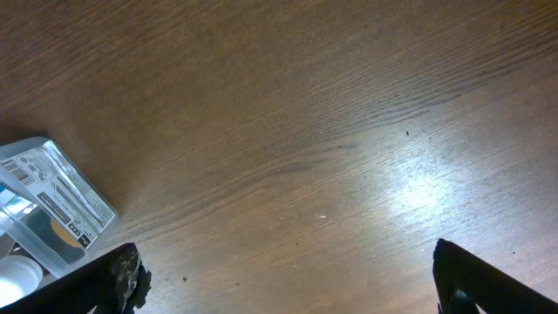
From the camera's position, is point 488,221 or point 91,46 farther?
point 488,221

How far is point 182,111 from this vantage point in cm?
26.3

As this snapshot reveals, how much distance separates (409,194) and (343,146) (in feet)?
0.317

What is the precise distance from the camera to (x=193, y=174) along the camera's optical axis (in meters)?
0.287

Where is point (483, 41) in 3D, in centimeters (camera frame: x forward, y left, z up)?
(25.5, -18.9, 10.4)

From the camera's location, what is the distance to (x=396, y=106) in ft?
0.894

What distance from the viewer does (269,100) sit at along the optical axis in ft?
0.868

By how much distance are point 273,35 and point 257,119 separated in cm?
7.5

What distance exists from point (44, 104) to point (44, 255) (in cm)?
13.8

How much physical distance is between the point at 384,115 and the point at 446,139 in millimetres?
74

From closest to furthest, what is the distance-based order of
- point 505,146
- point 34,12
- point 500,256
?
point 34,12, point 505,146, point 500,256

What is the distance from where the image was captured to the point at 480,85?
269 millimetres

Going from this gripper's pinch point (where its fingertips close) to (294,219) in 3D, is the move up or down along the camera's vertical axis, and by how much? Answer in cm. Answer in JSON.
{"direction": "down", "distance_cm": 3.5}

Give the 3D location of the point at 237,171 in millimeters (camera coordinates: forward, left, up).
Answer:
(288, 40, -16)

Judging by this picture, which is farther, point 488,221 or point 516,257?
point 516,257

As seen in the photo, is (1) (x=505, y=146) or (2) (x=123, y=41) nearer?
(2) (x=123, y=41)

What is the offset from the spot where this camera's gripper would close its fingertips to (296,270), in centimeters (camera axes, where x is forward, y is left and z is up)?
(24.2, -2.3, -10.2)

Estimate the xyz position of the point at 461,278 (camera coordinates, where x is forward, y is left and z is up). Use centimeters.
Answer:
(8.0, -5.3, -3.5)

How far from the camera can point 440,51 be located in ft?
0.841

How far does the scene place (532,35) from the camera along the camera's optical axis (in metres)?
0.256

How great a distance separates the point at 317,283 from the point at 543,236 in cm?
27.8

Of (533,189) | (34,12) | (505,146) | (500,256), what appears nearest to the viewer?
(34,12)

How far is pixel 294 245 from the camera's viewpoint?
324mm

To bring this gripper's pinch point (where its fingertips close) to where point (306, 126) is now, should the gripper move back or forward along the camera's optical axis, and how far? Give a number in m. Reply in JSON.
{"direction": "forward", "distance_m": 0.180}

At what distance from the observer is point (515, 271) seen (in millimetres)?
356

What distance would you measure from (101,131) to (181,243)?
144mm

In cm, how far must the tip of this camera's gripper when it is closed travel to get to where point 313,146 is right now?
19.7
